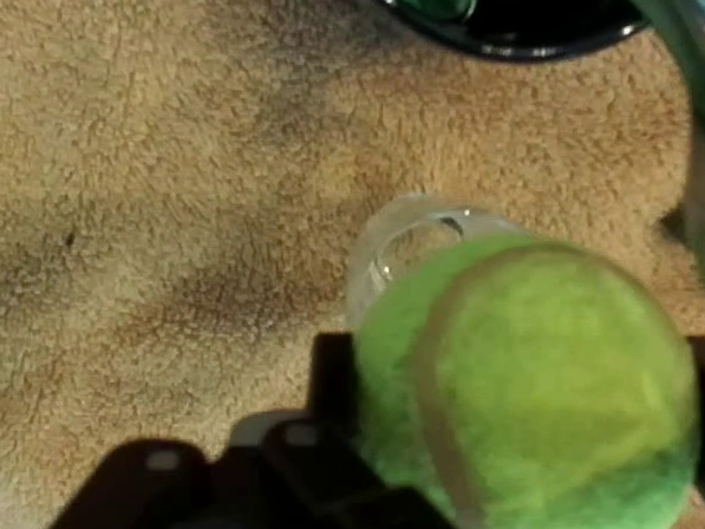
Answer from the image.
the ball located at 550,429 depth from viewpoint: 133 mm
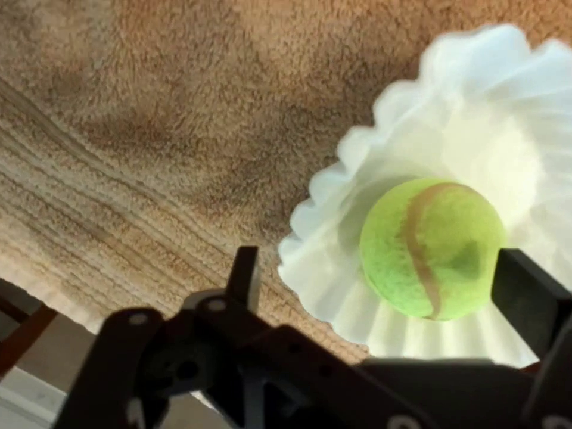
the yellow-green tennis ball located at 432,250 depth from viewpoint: 172 mm
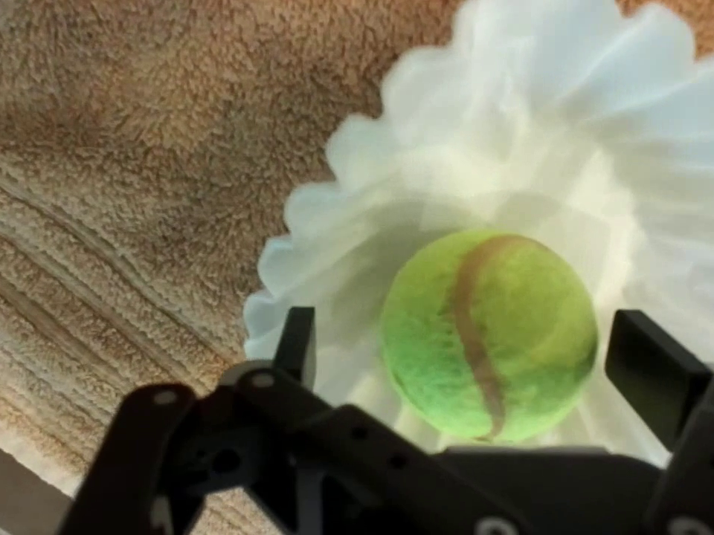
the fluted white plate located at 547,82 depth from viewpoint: 139 mm
